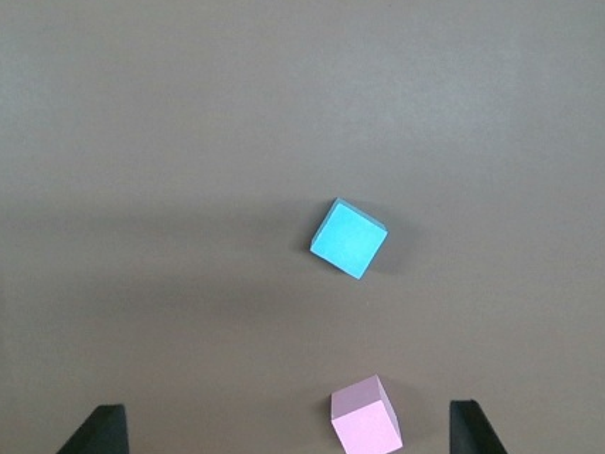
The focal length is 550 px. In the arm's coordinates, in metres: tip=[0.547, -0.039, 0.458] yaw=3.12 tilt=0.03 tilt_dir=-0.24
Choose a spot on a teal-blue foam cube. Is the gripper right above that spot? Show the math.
Teal-blue foam cube: at (349, 236)
Going straight down, the gripper lands at: (324, 224)
Offset right in the picture ≈ 0.025 m
Offset up in the picture ≈ -0.012 m
Picture right, in the arm's axes = (cos(yaw), sin(yaw)) = (cos(3.12), sin(3.12)) = (-1.000, 0.022)
Picture up, in the arm's axes = (-sin(yaw), cos(yaw)) = (-0.022, -1.000)
Move = offset right * picture right + offset up * picture up = 0.025 * (-1.000, 0.022) + (-0.012) * (-0.022, -1.000) = (-0.025, 0.013) m
Goal = tip + move = (0.547, -0.039) + (-0.025, 0.013) = (0.522, -0.026) m
Distance to move = sqrt((-0.025)^2 + 0.013^2) = 0.028 m
Lined up (within 0.02 m)? 0.028 >= 0.02, so no
